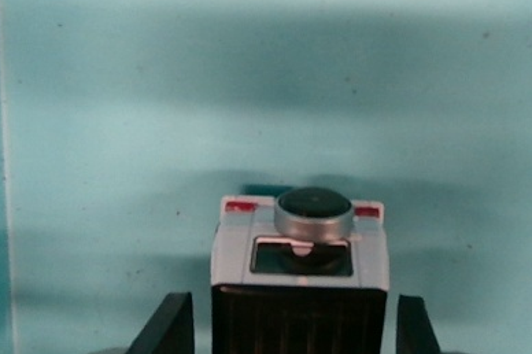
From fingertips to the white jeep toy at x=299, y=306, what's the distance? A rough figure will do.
4cm
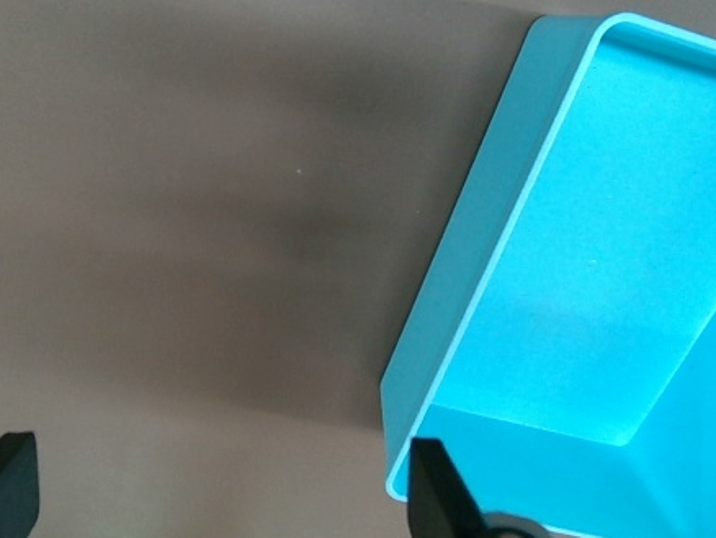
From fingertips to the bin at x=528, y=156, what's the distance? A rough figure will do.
25cm
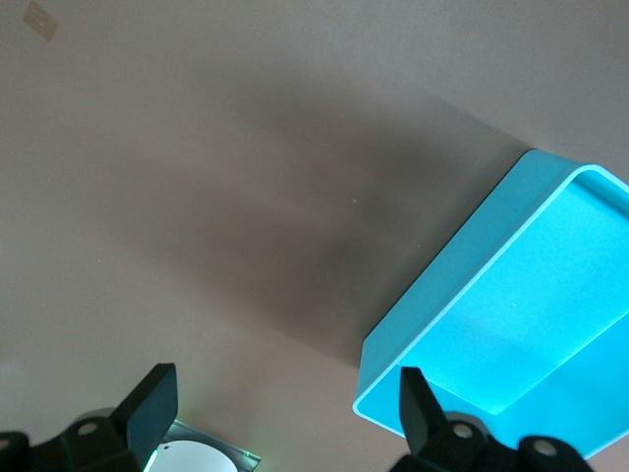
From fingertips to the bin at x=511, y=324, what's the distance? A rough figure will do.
38cm
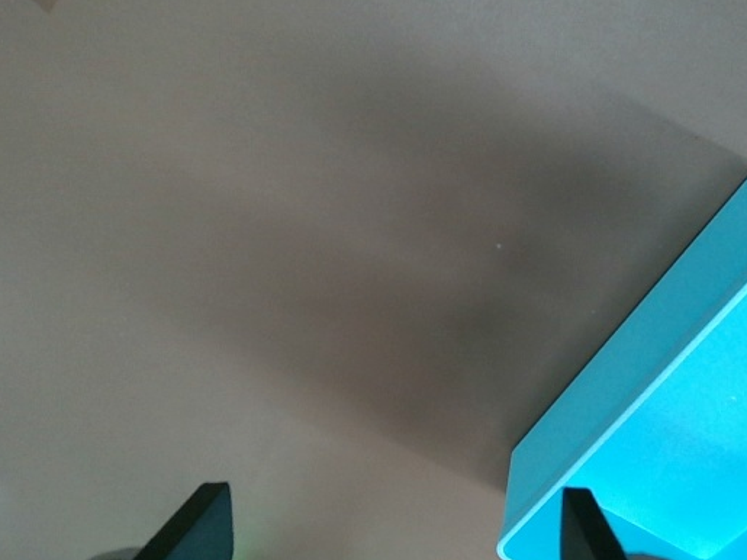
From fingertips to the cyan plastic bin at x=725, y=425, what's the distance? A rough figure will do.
38cm
